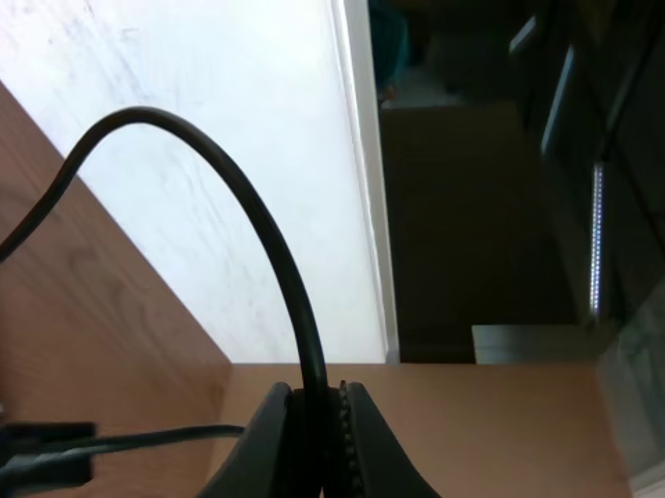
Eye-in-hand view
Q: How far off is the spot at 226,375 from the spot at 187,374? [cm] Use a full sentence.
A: The vector from the spot at 187,374 to the spot at 226,375 has a length of 19.5 centimetres.
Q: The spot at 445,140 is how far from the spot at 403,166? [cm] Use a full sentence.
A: Between the spot at 403,166 and the spot at 445,140, the distance is 16.1 centimetres.
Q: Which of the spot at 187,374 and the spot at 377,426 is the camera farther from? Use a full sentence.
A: Looking at the spot at 187,374 and the spot at 377,426, the one further back is the spot at 187,374.
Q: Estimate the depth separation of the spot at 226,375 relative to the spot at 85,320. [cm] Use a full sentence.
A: Measured from the camera, the spot at 226,375 sits behind the spot at 85,320 by 44.7 centimetres.
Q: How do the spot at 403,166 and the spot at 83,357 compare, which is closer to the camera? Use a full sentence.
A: In the depth comparison of the spot at 403,166 and the spot at 83,357, the closer one is the spot at 83,357.
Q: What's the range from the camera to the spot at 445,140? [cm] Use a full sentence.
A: Looking through the camera, the spot at 445,140 is about 129.8 centimetres away.
